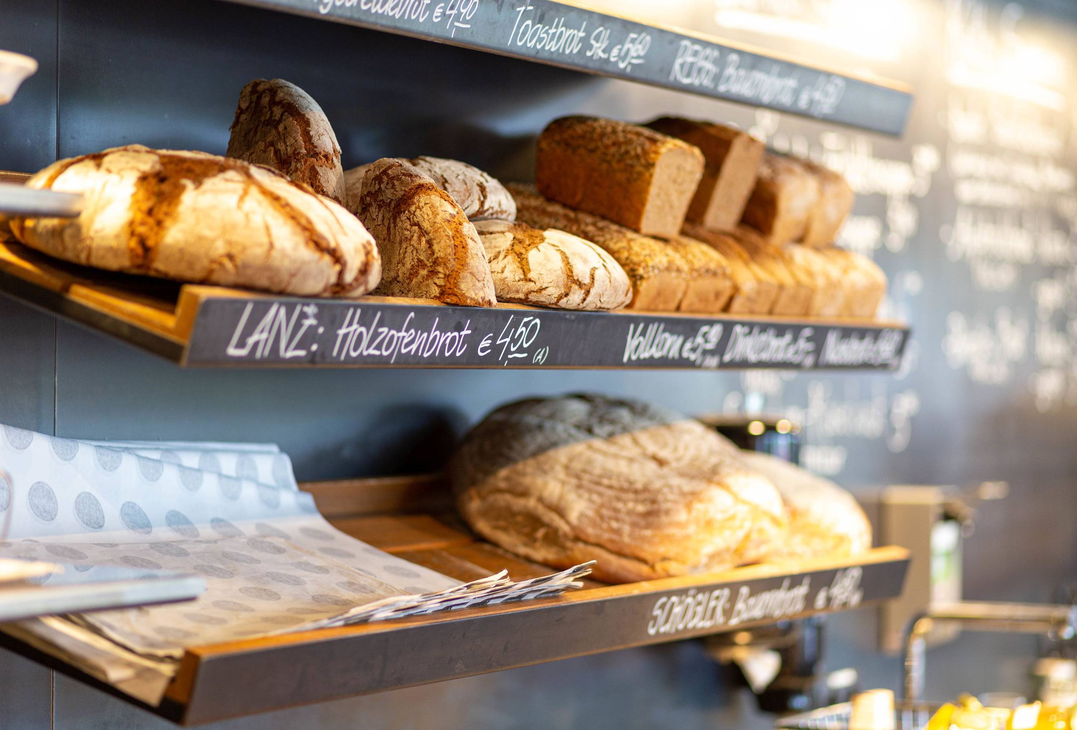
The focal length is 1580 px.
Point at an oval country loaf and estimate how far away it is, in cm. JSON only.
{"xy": [202, 225], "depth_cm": 132.3}
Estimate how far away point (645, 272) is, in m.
1.765
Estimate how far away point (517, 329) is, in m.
1.543
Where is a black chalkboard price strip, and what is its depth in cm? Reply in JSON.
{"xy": [522, 339], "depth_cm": 155.1}
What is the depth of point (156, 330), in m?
1.301
